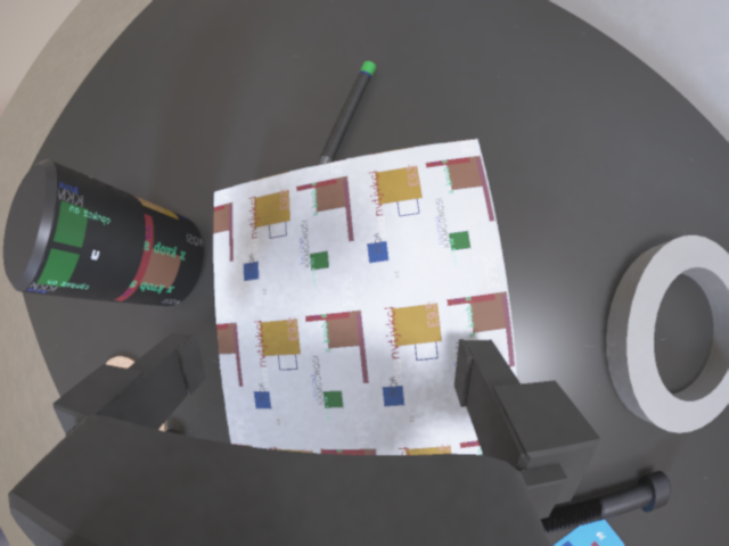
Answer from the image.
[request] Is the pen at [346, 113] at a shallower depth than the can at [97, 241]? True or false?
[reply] false
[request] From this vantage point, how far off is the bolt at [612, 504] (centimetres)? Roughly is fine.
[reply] 13cm
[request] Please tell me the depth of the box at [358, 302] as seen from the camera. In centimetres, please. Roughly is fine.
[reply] 15cm
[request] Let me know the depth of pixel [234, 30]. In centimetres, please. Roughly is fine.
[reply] 25cm
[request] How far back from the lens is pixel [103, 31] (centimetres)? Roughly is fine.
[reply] 146cm
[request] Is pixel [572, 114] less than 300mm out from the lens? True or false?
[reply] true
